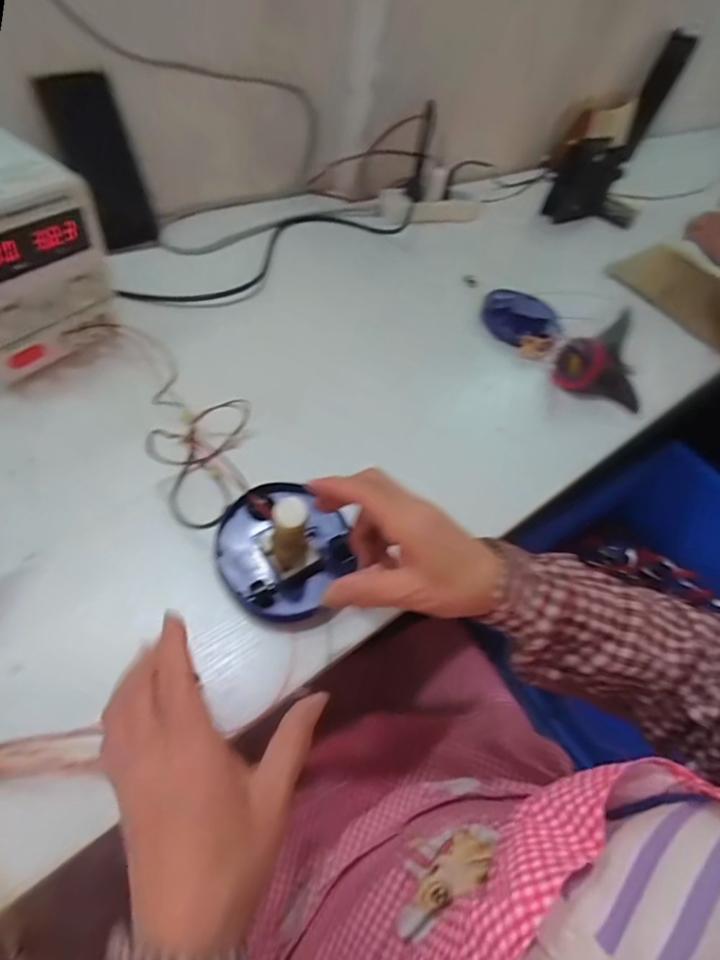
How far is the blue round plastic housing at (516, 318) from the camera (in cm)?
63.5
